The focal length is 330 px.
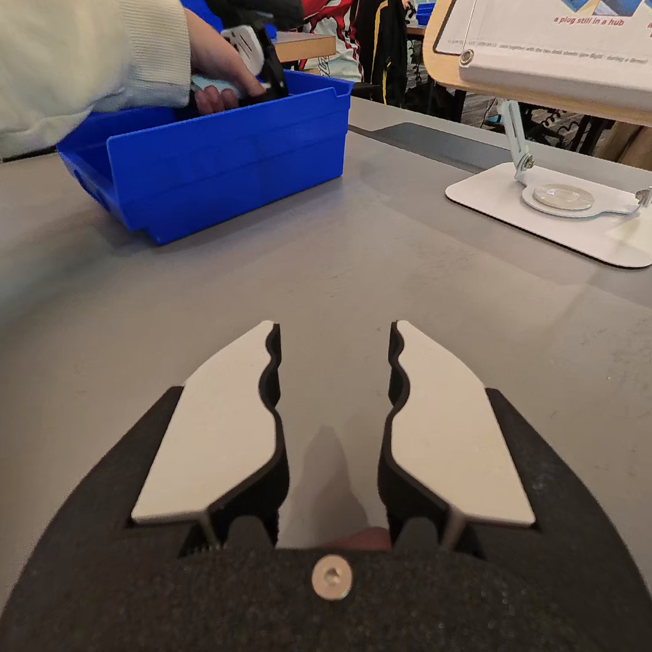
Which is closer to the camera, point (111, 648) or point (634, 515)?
point (111, 648)

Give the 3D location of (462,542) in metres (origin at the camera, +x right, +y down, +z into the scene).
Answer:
(0.026, 0.042, 0.059)

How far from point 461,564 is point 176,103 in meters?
0.473

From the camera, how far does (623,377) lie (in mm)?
211

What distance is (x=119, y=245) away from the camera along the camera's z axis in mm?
362

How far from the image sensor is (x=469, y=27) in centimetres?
31.9

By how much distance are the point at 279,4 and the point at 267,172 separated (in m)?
0.213

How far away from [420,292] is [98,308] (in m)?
0.275

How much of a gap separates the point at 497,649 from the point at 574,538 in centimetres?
2.7

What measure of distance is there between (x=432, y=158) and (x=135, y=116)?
409mm

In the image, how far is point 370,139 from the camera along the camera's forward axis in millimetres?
591

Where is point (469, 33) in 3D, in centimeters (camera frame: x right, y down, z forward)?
(13.3, -26.7, 32.0)

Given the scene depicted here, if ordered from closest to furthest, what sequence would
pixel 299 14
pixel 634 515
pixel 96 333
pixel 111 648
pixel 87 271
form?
1. pixel 111 648
2. pixel 634 515
3. pixel 96 333
4. pixel 87 271
5. pixel 299 14

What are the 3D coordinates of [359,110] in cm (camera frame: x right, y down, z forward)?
(7.2, -44.7, 72.8)

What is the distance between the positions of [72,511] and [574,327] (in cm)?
30.3

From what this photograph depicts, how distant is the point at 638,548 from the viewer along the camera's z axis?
141 mm

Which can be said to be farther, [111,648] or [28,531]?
[28,531]

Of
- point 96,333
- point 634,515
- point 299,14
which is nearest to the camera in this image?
point 634,515

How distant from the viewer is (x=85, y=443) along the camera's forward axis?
196 millimetres

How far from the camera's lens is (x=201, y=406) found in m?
0.084

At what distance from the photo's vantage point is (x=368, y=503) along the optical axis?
0.534 ft

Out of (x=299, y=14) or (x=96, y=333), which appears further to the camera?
(x=299, y=14)

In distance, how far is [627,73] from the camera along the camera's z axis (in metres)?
0.229
